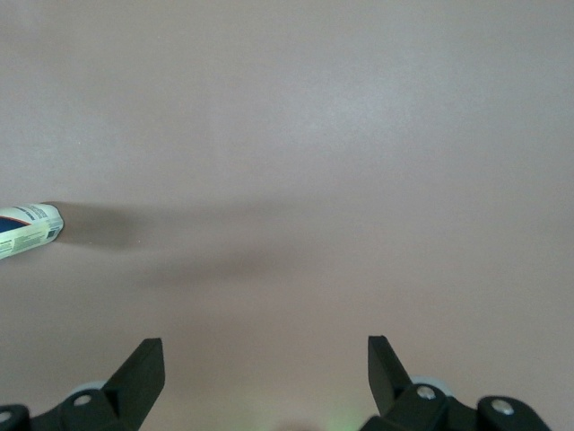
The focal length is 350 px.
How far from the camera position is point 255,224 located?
2.024ft

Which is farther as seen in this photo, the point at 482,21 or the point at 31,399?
the point at 31,399

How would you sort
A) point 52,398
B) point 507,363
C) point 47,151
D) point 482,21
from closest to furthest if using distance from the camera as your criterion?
point 482,21, point 47,151, point 507,363, point 52,398

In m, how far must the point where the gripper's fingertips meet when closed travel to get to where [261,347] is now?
0.533

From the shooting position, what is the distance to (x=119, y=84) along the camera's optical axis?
581 mm

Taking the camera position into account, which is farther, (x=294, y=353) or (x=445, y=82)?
(x=294, y=353)

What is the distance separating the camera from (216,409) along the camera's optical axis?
688 mm

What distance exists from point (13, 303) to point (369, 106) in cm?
75.2

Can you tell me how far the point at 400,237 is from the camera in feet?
2.012

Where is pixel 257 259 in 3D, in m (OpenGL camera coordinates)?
(-0.057, -0.076, -0.629)

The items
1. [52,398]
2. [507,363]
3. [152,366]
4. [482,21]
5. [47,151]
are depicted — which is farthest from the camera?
[52,398]

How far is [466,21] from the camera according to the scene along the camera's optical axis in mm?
546

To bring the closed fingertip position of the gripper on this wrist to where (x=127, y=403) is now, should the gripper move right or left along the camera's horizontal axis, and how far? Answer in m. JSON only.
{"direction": "left", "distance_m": 0.045}

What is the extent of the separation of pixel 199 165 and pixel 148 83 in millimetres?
159

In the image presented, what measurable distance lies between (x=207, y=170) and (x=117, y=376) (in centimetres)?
50.7

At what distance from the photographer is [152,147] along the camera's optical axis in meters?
0.599

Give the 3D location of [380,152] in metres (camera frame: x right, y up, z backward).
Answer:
(0.155, 0.110, -0.588)

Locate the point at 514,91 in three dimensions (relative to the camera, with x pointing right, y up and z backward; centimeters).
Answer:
(36.9, 20.6, -56.3)

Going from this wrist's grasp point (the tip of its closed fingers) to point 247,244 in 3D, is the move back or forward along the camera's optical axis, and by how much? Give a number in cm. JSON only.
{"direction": "forward", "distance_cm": 46.0}

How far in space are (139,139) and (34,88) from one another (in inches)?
7.70

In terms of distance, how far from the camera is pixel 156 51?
1.871ft

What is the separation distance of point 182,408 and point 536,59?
0.892 metres

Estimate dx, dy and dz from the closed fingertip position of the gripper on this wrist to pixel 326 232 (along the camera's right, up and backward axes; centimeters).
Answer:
(7.7, 3.3, -45.2)

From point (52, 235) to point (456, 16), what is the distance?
76.2 centimetres

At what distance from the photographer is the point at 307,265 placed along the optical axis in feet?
2.060

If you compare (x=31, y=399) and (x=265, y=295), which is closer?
(x=265, y=295)

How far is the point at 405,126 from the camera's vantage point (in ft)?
1.899
